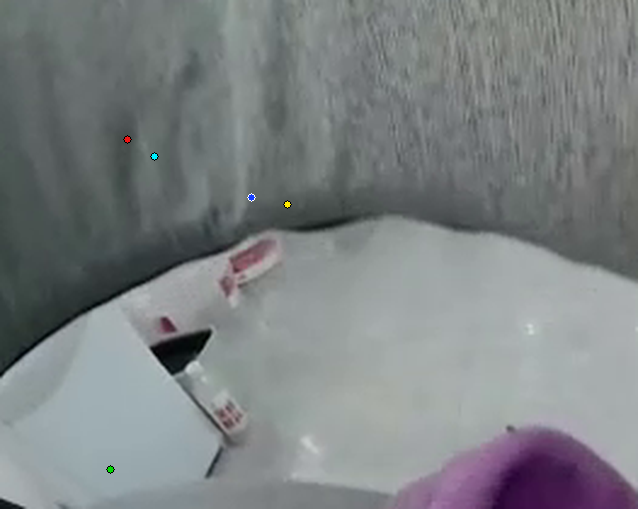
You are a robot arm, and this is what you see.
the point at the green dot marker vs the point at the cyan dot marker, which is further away The point at the green dot marker.
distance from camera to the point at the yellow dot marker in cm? Around 17.8 cm.
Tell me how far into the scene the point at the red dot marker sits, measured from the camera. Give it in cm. Around 20.7 cm.
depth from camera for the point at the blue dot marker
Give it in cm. Around 18.7 cm.
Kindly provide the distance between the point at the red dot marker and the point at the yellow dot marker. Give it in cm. Around 10.4 cm.
